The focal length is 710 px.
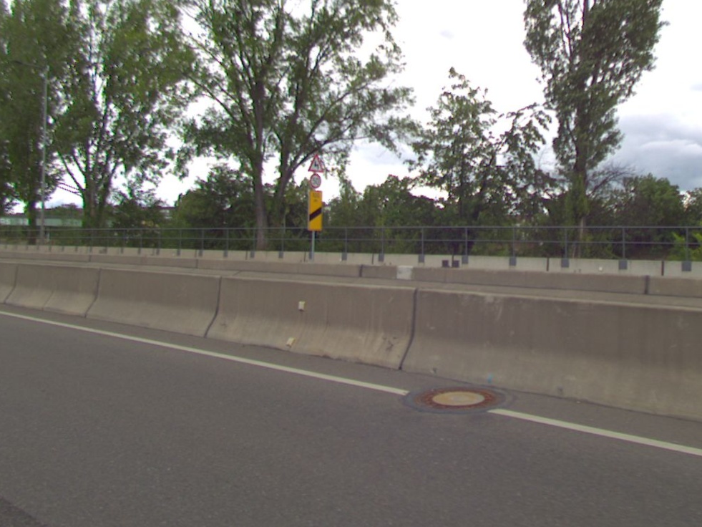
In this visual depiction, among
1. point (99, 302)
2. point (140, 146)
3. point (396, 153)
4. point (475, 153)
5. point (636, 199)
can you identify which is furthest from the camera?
point (140, 146)

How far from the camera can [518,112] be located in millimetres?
32195

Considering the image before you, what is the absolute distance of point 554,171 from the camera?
26959mm

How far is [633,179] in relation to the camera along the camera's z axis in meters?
26.9

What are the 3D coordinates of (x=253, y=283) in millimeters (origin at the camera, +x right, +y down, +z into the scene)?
(-1205, 242, 9304)

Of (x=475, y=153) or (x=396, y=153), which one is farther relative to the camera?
(x=396, y=153)

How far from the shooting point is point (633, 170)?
26.8 m

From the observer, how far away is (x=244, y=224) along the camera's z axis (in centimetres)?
4667

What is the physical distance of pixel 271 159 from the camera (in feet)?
132

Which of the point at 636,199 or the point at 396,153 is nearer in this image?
the point at 636,199

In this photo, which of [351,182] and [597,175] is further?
[351,182]

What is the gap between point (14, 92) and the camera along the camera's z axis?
1860 inches

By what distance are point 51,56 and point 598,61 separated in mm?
34536

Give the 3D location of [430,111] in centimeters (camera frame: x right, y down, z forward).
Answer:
(361, -666, 3158)

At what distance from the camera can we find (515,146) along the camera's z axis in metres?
30.1

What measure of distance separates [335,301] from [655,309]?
3.73m

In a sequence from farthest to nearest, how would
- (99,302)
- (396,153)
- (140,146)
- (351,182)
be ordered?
1. (140,146)
2. (351,182)
3. (396,153)
4. (99,302)

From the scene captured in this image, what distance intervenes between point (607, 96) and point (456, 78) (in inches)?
366

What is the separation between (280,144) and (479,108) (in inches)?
514

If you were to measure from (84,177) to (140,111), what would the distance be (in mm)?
6601

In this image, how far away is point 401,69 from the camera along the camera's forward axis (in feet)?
118

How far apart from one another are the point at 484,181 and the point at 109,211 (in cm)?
3818

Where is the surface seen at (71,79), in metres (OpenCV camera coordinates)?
(-19.88, -12.96, 53.23)
